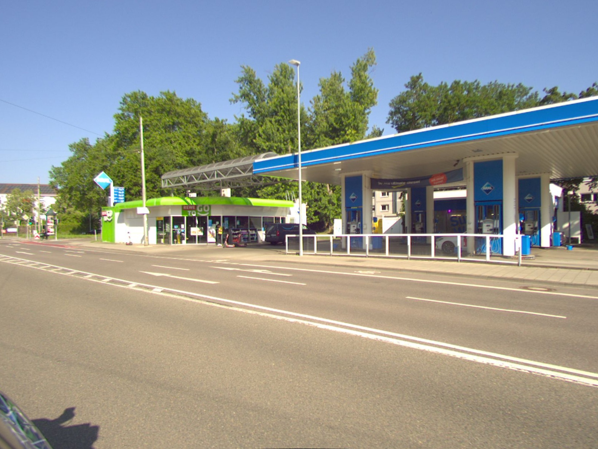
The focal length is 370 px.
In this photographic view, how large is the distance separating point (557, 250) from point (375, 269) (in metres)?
13.7

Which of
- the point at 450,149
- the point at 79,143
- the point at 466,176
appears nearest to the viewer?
the point at 450,149

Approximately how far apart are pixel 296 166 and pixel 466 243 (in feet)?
32.5

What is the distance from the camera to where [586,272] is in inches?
438

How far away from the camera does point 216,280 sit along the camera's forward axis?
10.8m

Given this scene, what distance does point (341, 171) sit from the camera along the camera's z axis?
22745 mm

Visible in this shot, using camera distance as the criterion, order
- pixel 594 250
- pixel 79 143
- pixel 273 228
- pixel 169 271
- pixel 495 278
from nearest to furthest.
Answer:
pixel 495 278 < pixel 169 271 < pixel 594 250 < pixel 273 228 < pixel 79 143

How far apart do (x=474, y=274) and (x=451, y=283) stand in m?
2.17

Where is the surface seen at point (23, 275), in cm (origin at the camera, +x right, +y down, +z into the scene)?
(-896, 162, 1225)

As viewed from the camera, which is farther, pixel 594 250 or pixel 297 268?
pixel 594 250

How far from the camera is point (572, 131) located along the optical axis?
13403mm

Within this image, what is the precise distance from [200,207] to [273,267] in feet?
61.1

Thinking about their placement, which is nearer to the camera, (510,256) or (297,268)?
(297,268)

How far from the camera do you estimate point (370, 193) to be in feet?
72.3

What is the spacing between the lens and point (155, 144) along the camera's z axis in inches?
2326

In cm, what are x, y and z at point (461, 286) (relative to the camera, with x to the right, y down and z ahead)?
(422, 157, 963)

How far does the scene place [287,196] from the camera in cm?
4445

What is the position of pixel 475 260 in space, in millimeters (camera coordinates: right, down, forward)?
(6835, 1350, 14306)

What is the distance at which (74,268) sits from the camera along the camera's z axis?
1429cm

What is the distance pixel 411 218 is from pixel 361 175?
15.0 meters

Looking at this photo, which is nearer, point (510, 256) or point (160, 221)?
point (510, 256)

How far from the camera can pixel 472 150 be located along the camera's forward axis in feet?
57.0

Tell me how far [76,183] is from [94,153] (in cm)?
613
